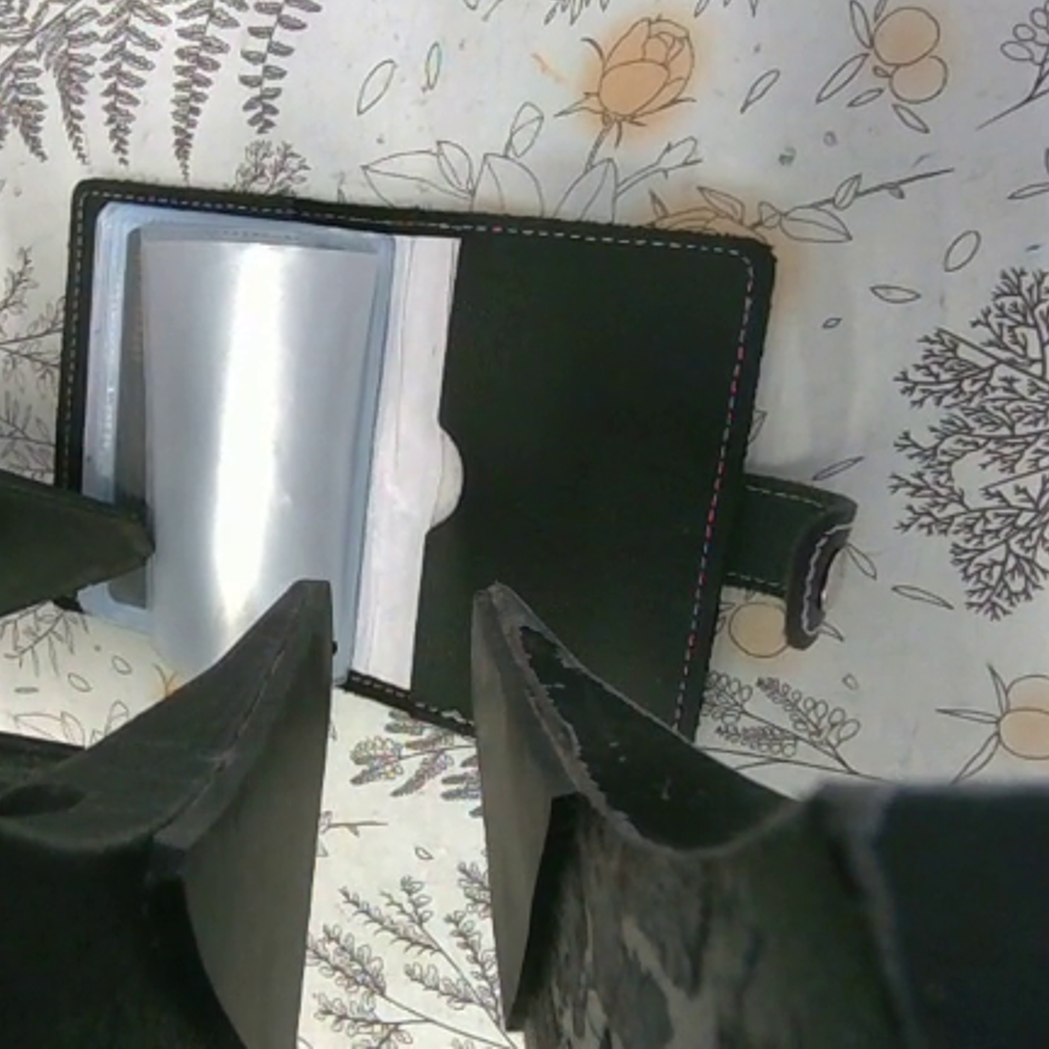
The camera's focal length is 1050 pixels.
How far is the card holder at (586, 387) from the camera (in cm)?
21.5
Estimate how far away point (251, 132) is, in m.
0.231
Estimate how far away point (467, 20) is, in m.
0.207
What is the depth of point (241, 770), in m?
0.081
